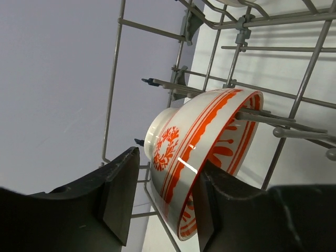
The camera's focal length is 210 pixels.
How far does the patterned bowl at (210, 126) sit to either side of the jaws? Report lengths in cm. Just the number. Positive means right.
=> +2.7
